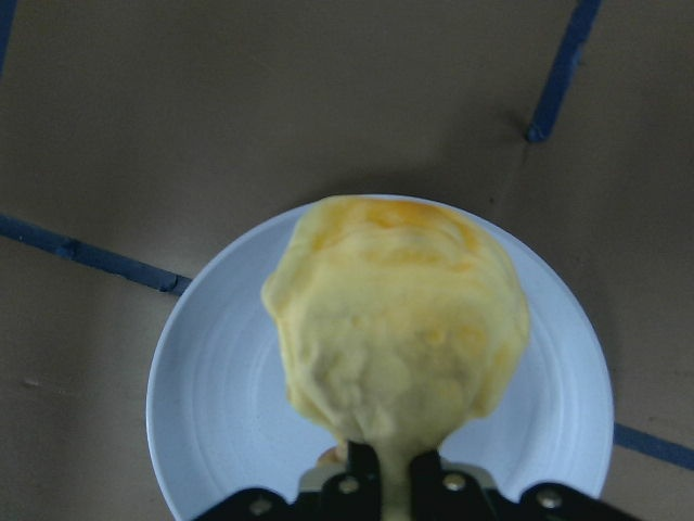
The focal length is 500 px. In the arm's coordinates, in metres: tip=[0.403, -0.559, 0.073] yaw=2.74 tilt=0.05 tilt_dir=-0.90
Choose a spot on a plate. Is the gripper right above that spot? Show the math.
Plate: pixel (225, 431)
Spot straight below the gripper: (386, 442)
Error right in the image: about -0.074 m
Error up in the image: about -0.029 m (measured parallel to the ground, though from here the point appears above the landing spot)
Image right, in the arm's axes = (cos(yaw), sin(yaw)) = (cos(2.74), sin(2.74)) = (-0.920, 0.391)
Image up, in the arm's axes = (-sin(yaw), cos(yaw)) = (-0.391, -0.920)
Move = error right * image right + error up * image up = -0.074 * (-0.920, 0.391) + (-0.029) * (-0.391, -0.920) = (0.079, -0.002) m
Target = tip + move = (0.403, -0.559) + (0.079, -0.002) = (0.482, -0.561) m
Length of the move = sqrt(0.079^2 + (-0.002)^2) = 0.079 m
Lined up (within 0.02 m)? 0.079 >= 0.02, so no
